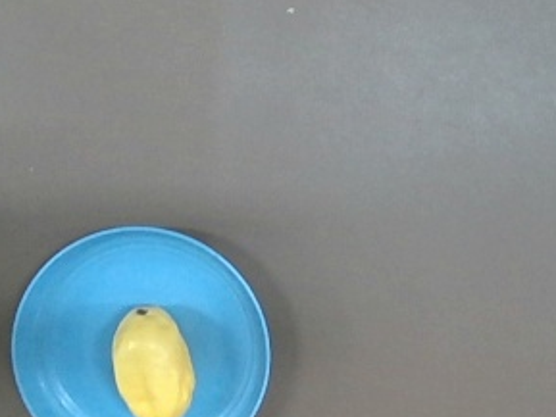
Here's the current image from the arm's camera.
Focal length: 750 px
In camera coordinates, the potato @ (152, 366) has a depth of 20.9 inches.
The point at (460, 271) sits 22.5 inches from the camera.
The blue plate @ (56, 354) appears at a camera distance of 23.2 inches.
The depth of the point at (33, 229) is 23.1 inches.
